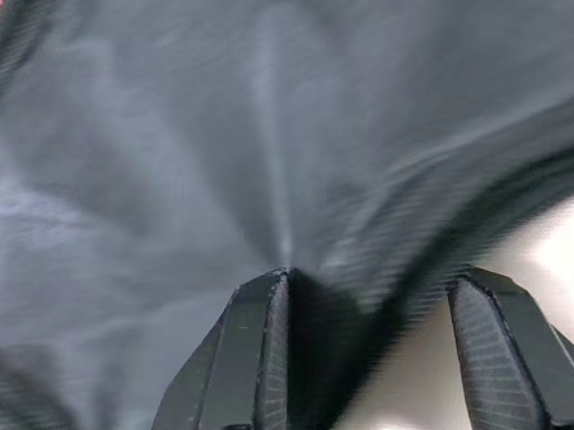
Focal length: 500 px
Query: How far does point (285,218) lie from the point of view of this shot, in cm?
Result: 10.3
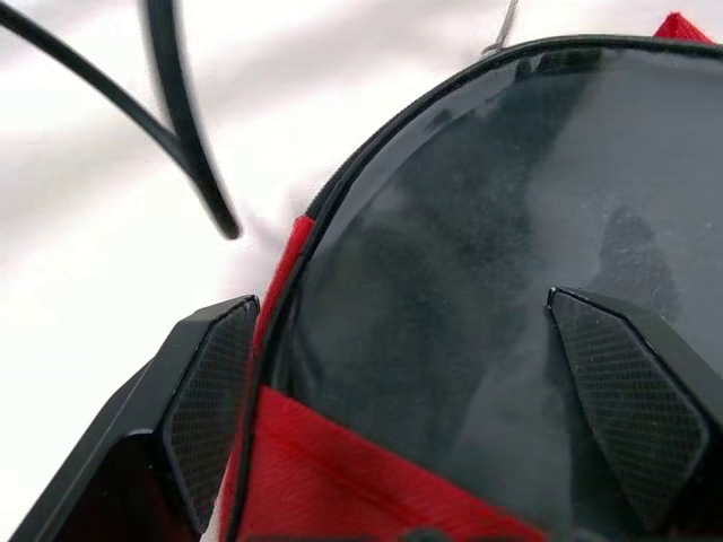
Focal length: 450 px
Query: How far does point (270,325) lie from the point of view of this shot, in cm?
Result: 9.8
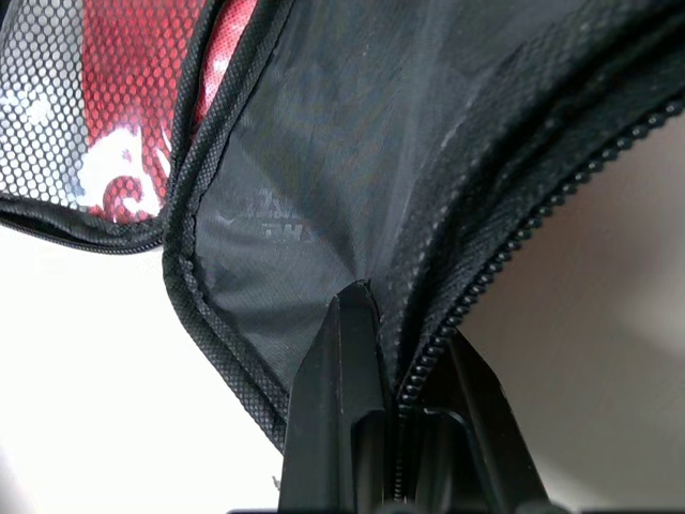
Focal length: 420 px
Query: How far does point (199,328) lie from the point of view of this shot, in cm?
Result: 12.2
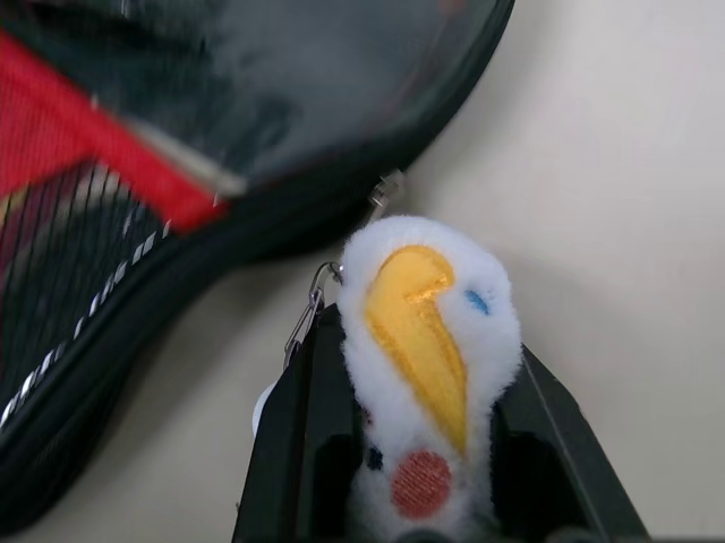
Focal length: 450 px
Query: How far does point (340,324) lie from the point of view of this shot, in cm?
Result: 7.8
